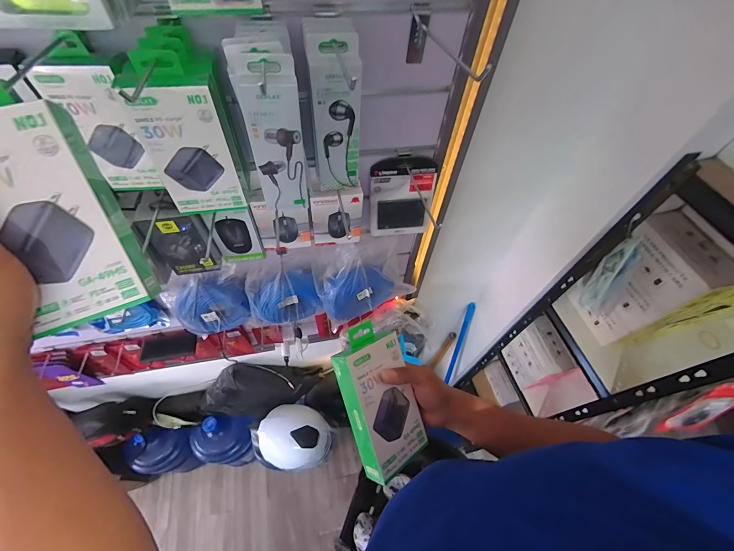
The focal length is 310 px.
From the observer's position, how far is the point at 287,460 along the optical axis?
46.35 inches

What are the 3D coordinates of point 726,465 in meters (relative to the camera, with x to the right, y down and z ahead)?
(0.227, 0.120, 0.197)

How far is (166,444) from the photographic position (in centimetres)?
130.8

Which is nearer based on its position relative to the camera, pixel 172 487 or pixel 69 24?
pixel 69 24

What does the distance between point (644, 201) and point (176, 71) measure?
28.61 inches

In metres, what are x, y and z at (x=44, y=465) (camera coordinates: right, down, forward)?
(-0.241, 0.142, 0.232)

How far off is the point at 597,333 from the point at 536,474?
696 mm

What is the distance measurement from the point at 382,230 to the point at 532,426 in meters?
0.440

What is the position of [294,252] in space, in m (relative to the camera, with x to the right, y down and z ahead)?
(-0.163, -0.051, 0.696)

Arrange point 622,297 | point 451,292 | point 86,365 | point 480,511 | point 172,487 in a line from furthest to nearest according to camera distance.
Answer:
point 172,487, point 451,292, point 86,365, point 622,297, point 480,511

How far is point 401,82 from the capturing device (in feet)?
1.535

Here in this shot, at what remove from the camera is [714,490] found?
185mm

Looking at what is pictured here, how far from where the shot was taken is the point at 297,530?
144.2 cm

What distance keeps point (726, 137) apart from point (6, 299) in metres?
0.849

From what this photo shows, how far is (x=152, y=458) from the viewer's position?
1.318m

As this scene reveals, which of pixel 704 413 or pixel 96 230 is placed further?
pixel 704 413

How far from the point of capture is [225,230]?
55.7cm

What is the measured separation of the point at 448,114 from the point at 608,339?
659 millimetres

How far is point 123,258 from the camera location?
0.261 meters

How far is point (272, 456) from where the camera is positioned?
1.179 meters

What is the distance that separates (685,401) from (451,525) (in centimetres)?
57.7

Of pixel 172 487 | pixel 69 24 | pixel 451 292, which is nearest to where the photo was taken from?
pixel 69 24

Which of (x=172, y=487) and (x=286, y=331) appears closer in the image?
(x=286, y=331)
